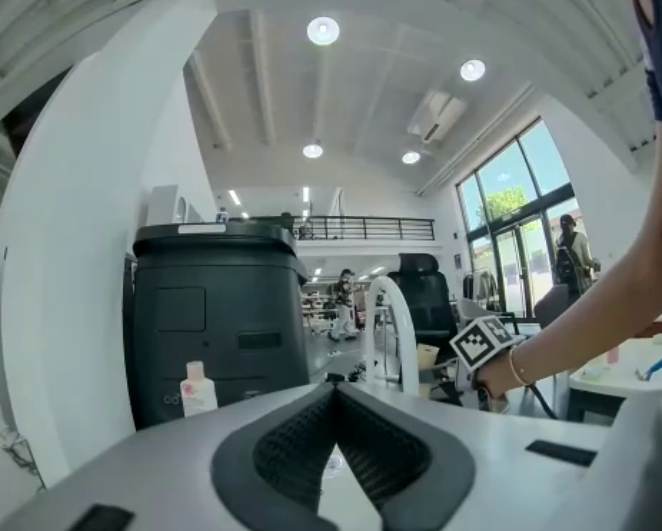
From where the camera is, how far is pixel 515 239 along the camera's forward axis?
162.83 inches

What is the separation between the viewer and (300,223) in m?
6.187

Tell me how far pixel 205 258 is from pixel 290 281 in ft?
0.848

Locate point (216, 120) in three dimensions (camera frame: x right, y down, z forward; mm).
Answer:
(-2821, -3632, 4517)

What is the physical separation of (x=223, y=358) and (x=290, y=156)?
6.485 metres

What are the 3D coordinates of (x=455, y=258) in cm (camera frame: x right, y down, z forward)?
(353.4, -23.9, 565.7)

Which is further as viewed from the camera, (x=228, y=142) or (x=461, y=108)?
(x=228, y=142)

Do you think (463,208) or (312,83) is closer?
(312,83)

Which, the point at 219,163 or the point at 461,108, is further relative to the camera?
the point at 219,163

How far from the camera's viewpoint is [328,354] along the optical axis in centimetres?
343.8

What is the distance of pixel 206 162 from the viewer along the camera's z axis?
5.511m

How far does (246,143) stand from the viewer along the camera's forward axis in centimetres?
571.7

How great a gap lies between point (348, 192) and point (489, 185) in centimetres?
388.1

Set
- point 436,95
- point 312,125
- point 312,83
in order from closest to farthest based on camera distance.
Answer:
point 436,95 < point 312,83 < point 312,125

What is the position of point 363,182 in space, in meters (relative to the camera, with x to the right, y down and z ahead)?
(0.983, -2.510, 6.294)

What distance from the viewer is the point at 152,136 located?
1.398 m

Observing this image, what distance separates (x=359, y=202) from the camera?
6288mm

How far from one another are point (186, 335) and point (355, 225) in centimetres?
607.6

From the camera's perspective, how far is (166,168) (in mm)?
1709

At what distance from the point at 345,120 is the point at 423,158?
256.8 cm

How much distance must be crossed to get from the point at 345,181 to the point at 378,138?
5.053 feet

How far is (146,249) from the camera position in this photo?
51.0cm

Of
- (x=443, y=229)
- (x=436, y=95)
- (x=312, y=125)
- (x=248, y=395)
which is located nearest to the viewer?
(x=248, y=395)
